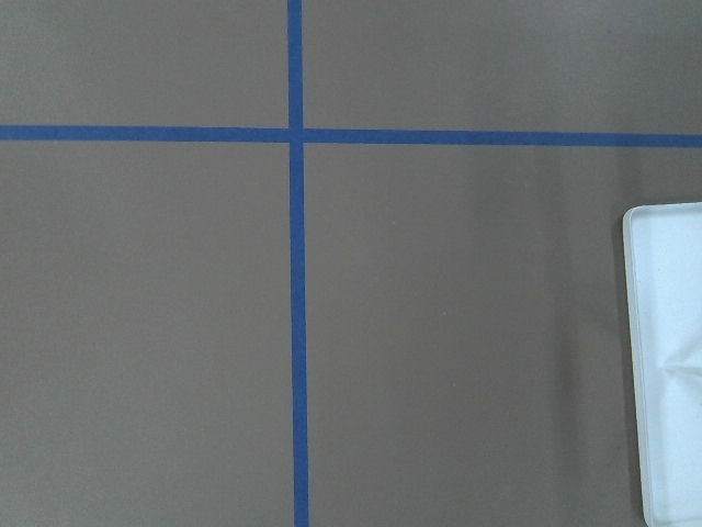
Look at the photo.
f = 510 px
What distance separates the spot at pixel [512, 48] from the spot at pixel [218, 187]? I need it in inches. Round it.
9
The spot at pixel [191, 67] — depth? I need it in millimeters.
348
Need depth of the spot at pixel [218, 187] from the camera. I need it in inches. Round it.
14
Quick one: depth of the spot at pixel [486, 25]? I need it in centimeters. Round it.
37
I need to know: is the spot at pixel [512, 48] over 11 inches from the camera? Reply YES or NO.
YES.
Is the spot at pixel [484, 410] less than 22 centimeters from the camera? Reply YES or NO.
NO.
